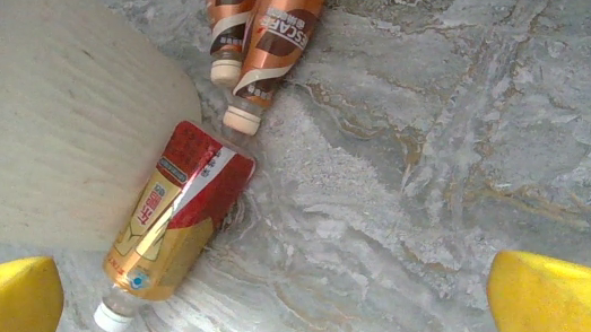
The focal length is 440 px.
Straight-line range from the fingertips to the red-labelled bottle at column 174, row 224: 0.27 meters.
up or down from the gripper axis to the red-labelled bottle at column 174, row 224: Down.
